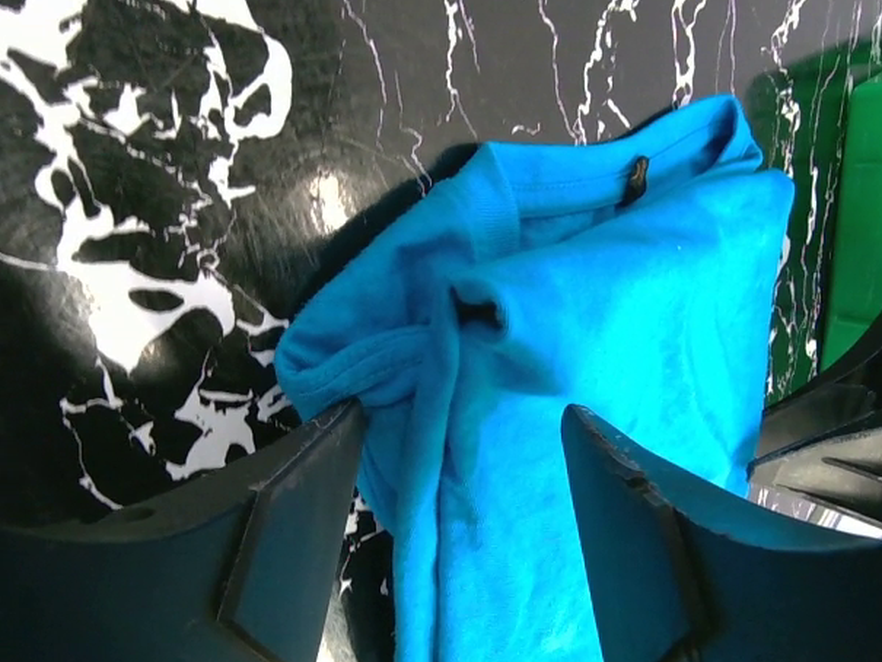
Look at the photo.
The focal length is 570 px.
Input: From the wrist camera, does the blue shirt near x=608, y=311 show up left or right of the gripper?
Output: Right
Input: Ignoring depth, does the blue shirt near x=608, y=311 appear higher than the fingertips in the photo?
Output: Yes
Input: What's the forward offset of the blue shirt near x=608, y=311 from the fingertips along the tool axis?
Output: 0.036 m
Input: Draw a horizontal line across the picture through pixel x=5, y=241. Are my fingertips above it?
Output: No
